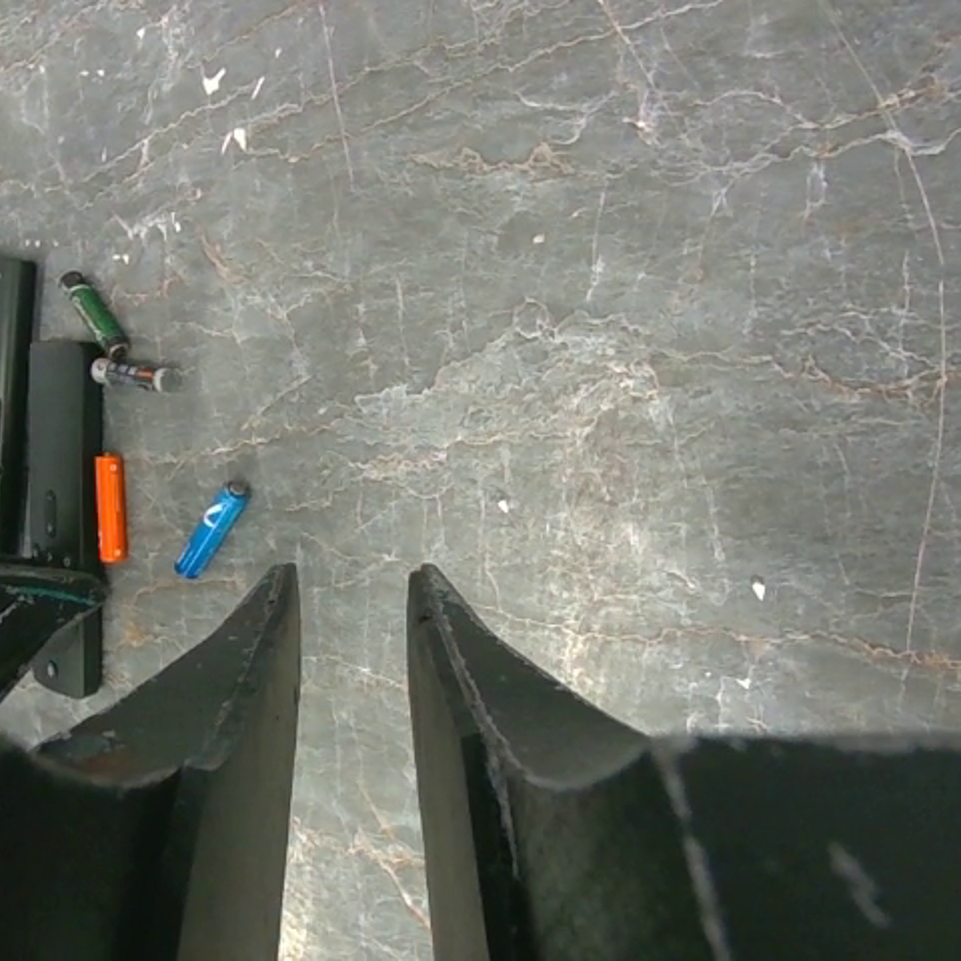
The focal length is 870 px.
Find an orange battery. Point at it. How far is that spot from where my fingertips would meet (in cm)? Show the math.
Where the fingertips would meet: pixel (352, 581), depth ≈ 15.0 cm
Orange battery: pixel (109, 465), depth ≈ 34.7 cm
Ahead = object depth − fingertip depth = 34.7 − 15.0 = 19.7 cm
Right of the fingertips ≈ -10.0 cm
Down from the fingertips ≈ -2.4 cm
Straight-line distance = √(ahead² + right² + down²) = √(19.7² + (-10.0)² + (-2.4)²) = 22.2 cm
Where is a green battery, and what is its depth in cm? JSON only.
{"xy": [93, 309], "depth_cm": 34.4}
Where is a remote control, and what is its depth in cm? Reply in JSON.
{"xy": [3, 279], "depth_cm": 37.2}
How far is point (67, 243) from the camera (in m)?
0.36
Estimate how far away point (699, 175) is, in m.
0.21
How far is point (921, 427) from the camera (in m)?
0.19
